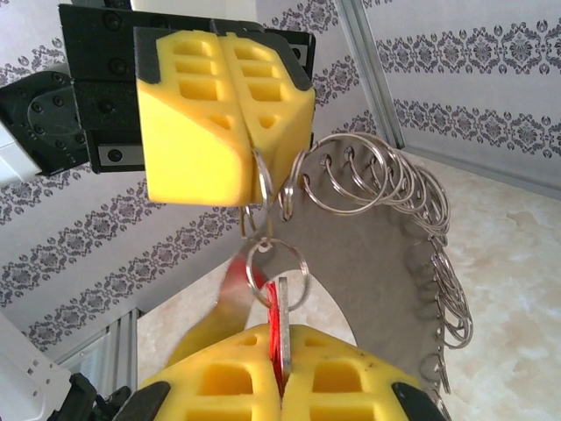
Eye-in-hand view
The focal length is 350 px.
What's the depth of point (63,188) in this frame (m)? around 0.641 m
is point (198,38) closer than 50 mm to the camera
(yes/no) no
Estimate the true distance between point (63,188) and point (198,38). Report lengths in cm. around 65.4 cm
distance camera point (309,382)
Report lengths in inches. around 2.5 in
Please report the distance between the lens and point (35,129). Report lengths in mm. around 203 mm
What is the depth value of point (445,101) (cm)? around 64.3 cm
